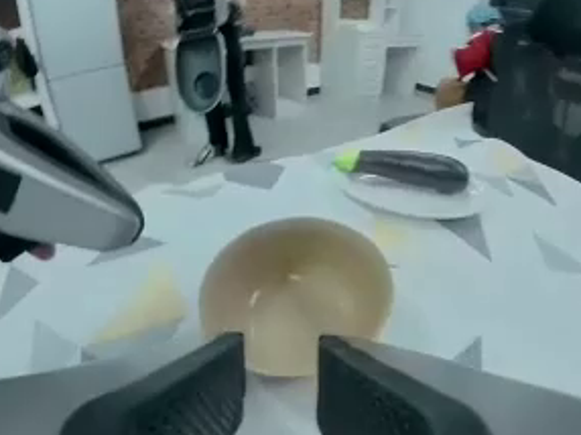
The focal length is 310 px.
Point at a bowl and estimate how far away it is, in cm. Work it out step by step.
Location: (289, 281)
Edge pixels: (295, 218), (295, 375)
Apparent span = 375 − 218 = 157 px
Physical span ≈ 10.5 cm
Distance from the camera = focal length × physical span ÷ apparent span = 310 × 10.5 ÷ 157 = 20.7 cm
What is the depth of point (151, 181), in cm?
189.8
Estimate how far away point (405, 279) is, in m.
0.23
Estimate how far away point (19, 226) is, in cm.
10.8
